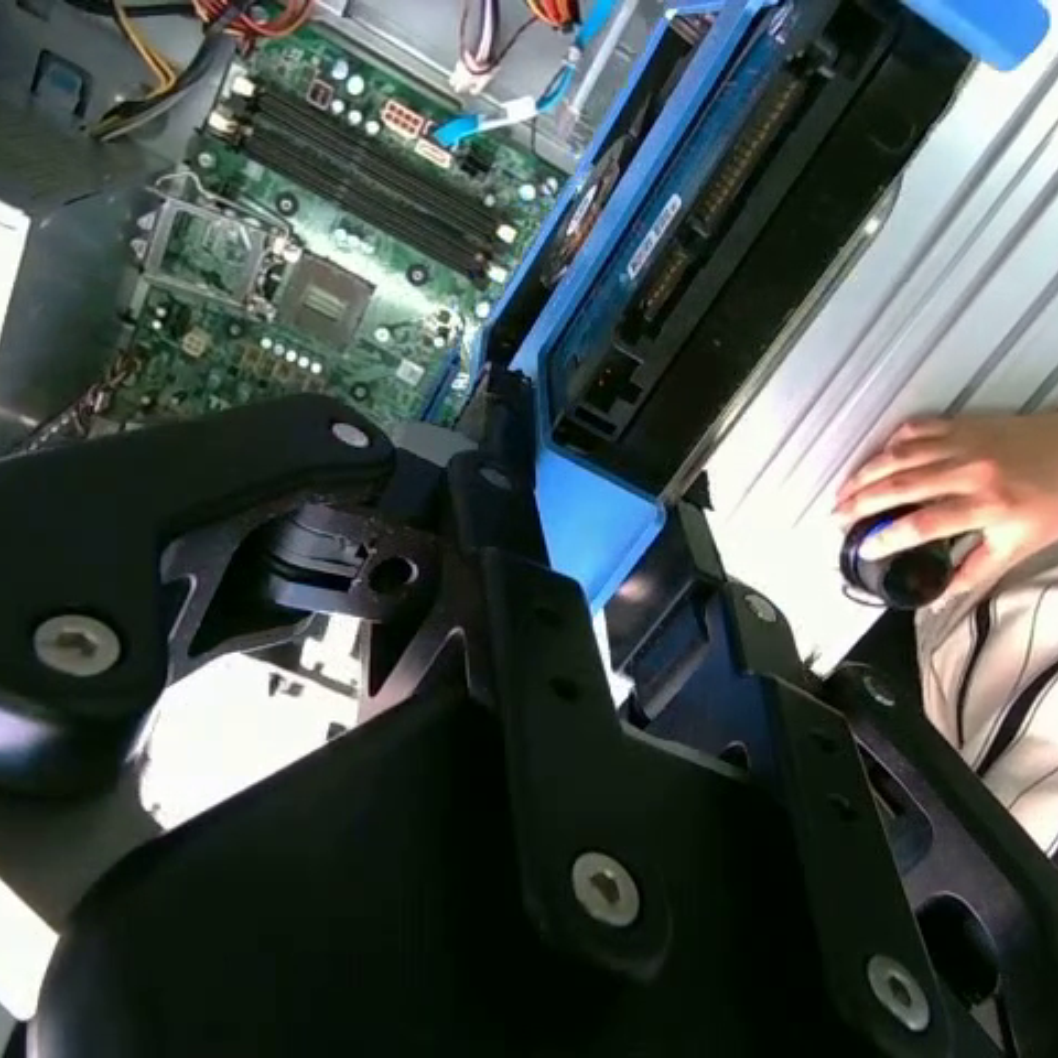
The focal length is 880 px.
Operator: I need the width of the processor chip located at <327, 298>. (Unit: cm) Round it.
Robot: about 4 cm
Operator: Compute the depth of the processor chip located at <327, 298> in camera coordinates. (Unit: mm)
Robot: about 473 mm
